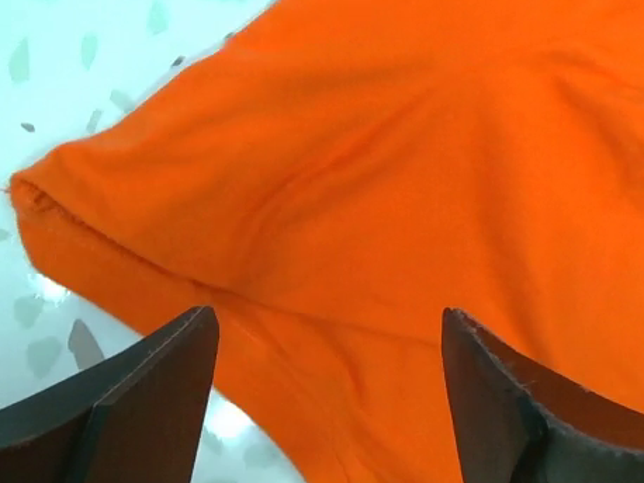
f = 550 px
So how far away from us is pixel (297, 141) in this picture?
9.1 inches.
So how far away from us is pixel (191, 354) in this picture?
5.0 inches.
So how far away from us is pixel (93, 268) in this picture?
9.1 inches.
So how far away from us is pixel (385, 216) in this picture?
9.7 inches.
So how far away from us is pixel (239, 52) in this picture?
8.9 inches.
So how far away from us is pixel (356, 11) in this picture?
9.2 inches.
